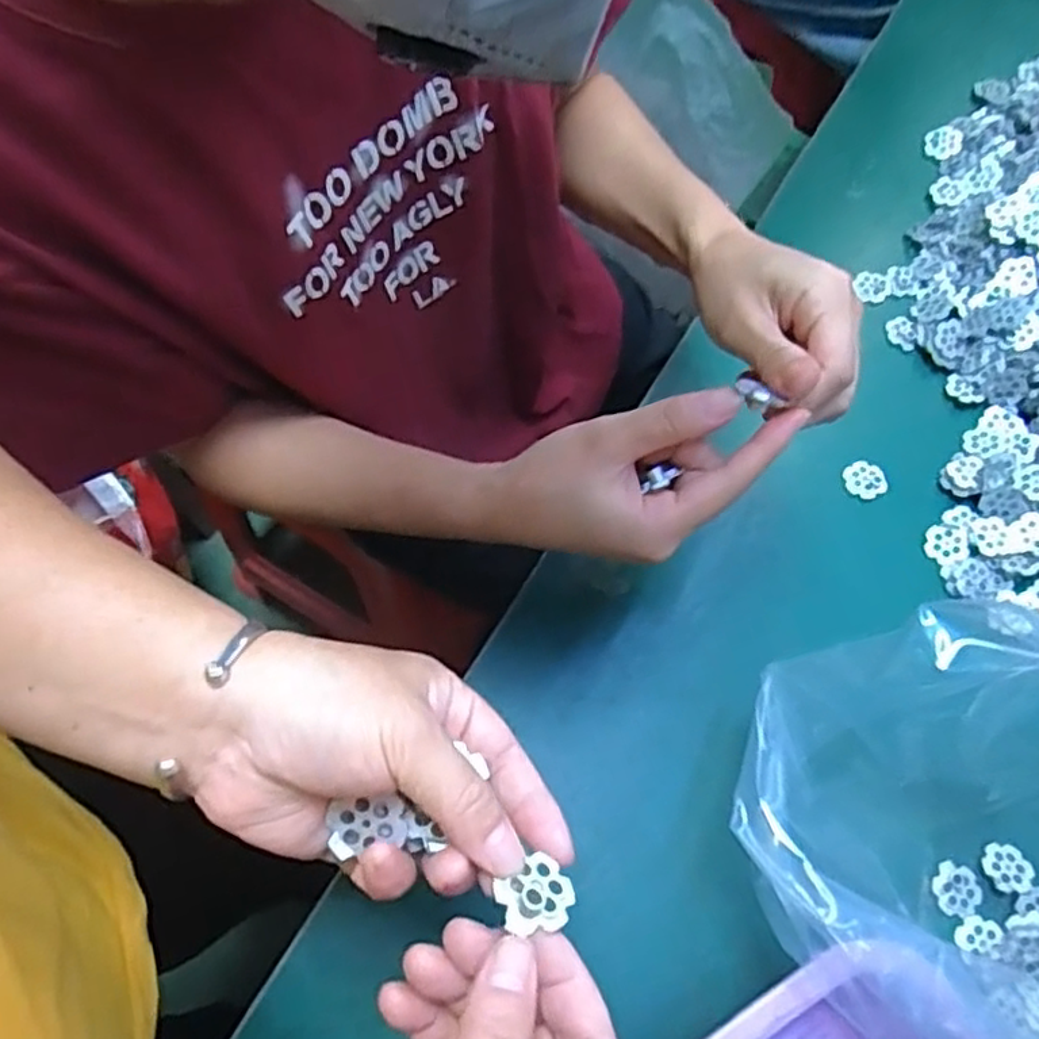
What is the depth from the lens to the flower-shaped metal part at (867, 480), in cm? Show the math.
Opposite edges: (842, 480), (887, 480)
Real size across the view ≈ 2.9 cm
Size in the image = 887 - 842 = 45 px
Focal length ≈ 830 px
Distance = focal length * real size / size in the image = 830 * 2.9 / 45 = 53.5 cm
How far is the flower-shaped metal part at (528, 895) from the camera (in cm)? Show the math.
Opposite edges: (533, 852), (533, 934)
Real size across the view ≈ 2.5 cm
Size in the image = 934 - 852 = 82 px
Distance = focal length * real size / size in the image = 830 * 2.5 / 82 = 25.3 cm
